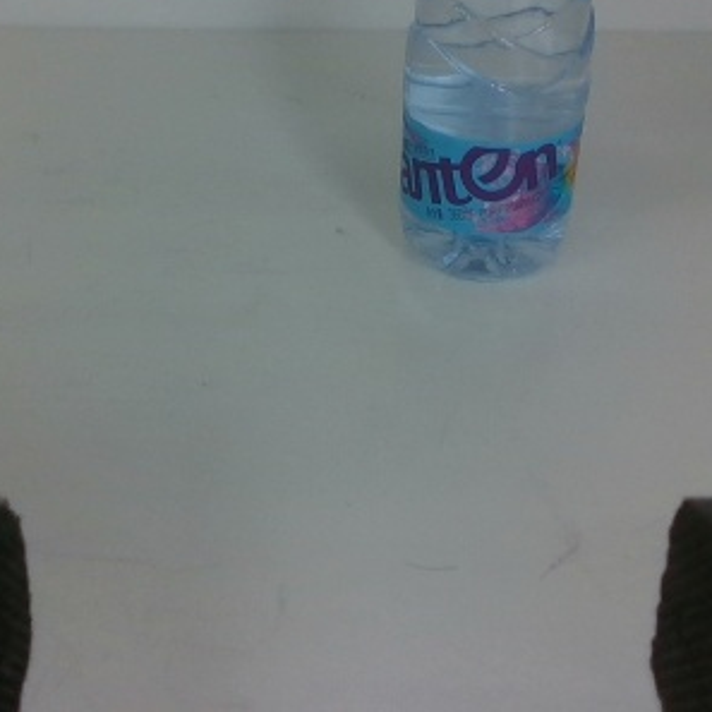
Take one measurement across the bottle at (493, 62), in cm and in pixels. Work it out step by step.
Real size ≈ 6.2 cm
Edges: (406, 59), (588, 67)
Size in the image = √((588 − 406)² + (67 − 59)²) = 182 px
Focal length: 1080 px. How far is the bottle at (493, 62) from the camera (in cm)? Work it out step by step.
Distance from the camera = focal length × real size / size in the image = 1080 × 6.2 / 182 = 36.8 cm
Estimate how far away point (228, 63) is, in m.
0.580
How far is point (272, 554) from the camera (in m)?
0.302
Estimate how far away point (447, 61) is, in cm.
36.5
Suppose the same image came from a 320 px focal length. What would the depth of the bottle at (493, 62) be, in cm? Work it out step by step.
Distance from the camera = focal length × real size / size in the image = 320 × 6.2 / 182 = 10.9 cm
